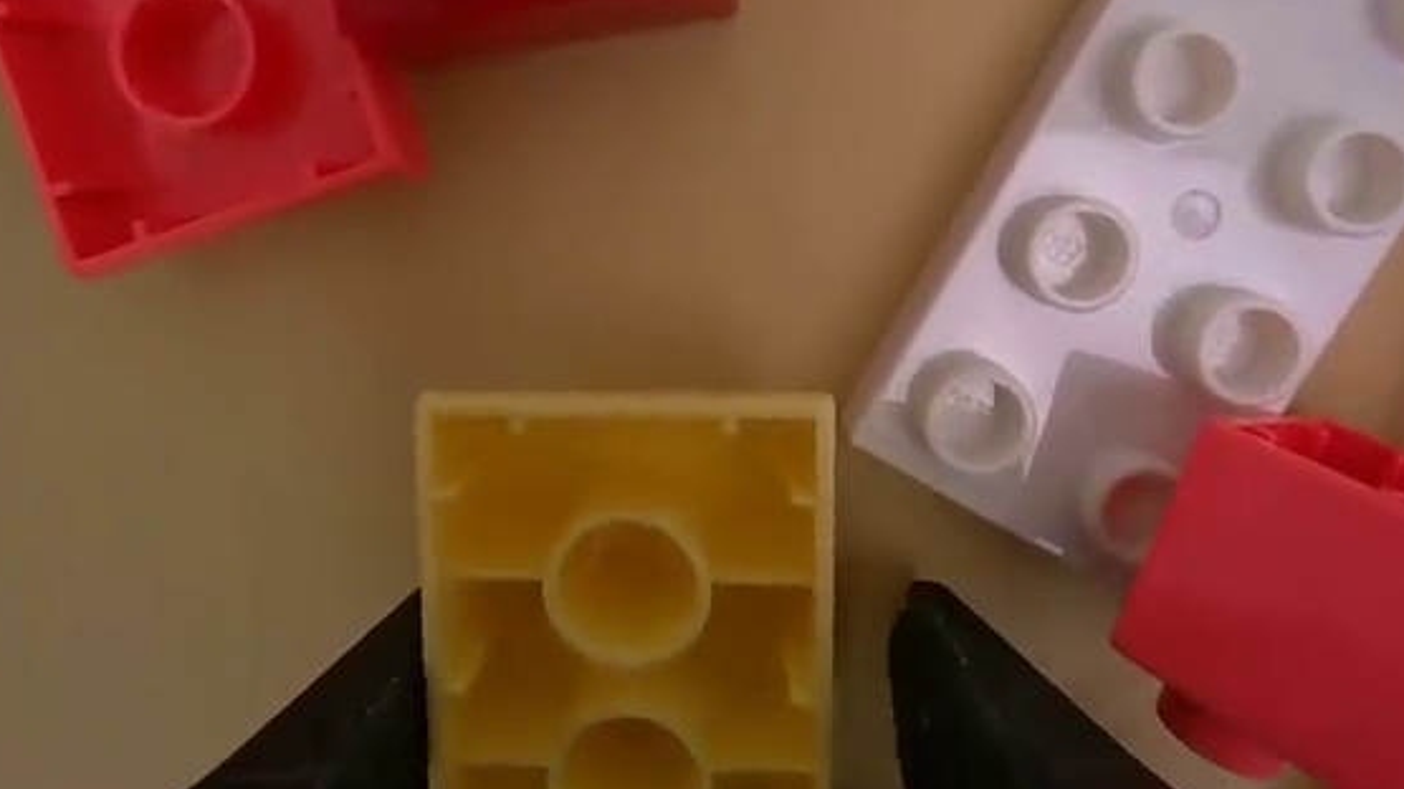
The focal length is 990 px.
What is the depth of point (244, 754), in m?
0.062
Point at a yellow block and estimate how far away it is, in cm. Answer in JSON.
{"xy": [628, 643], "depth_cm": 7.4}
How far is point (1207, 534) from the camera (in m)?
0.073
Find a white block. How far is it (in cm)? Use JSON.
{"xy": [1207, 173], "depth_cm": 8.6}
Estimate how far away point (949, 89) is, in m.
0.094
